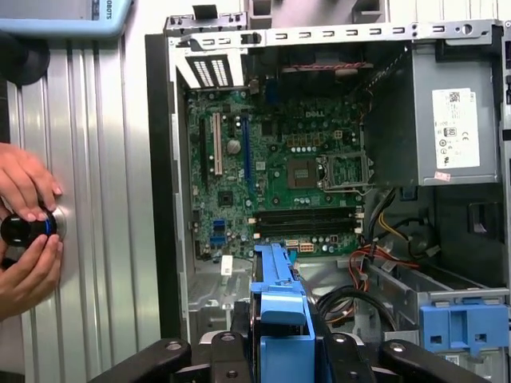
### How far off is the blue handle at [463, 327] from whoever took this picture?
roughly 30.1 centimetres

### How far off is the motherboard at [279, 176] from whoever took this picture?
roughly 44.9 centimetres

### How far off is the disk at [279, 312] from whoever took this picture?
roughly 12.1 centimetres

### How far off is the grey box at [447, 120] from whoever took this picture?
roughly 30.9 centimetres

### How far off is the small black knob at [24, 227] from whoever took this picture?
roughly 42.3 centimetres

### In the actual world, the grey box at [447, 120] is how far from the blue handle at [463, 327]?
roughly 20.2 centimetres

